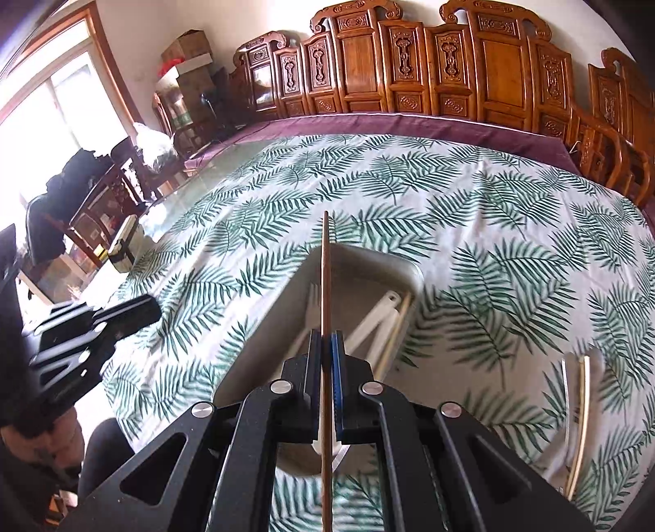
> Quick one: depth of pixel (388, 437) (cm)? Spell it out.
Six centimetres
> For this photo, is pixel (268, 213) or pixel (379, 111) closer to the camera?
Pixel (268, 213)
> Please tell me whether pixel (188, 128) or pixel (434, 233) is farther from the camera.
Pixel (188, 128)
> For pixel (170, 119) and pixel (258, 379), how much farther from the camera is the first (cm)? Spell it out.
One hundred nine centimetres
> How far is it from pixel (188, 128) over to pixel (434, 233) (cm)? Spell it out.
One hundred seventy-seven centimetres
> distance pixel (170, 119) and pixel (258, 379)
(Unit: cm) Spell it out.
One hundred ninety-eight centimetres
